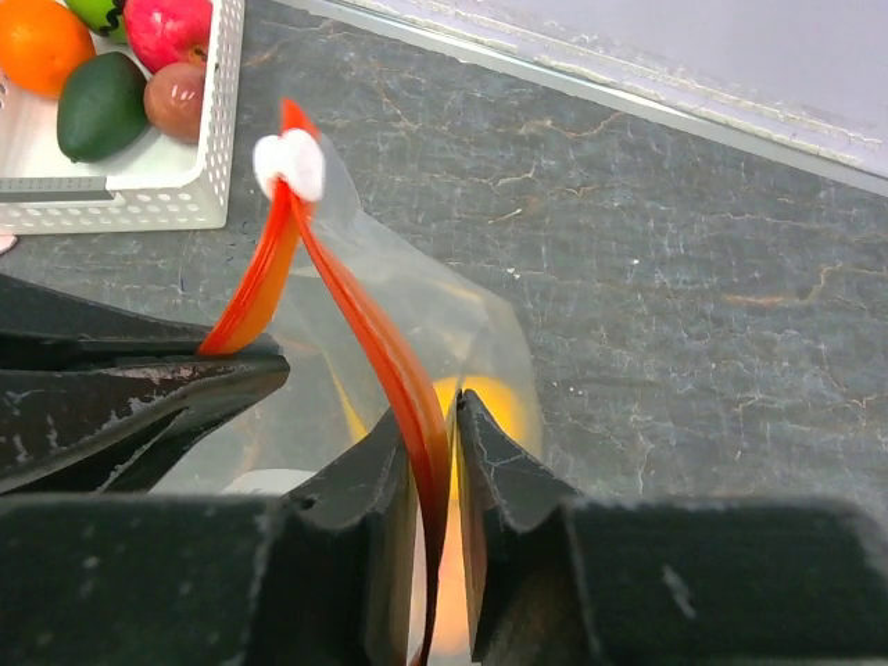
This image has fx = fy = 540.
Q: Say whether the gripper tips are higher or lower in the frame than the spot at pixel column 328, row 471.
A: In the frame, the gripper tips appear higher than the spot at pixel column 328, row 471.
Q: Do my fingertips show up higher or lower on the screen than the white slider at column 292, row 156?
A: The fingertips are lower in the picture.
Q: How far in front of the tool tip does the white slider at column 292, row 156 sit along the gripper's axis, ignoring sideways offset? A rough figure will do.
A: 1 inch.
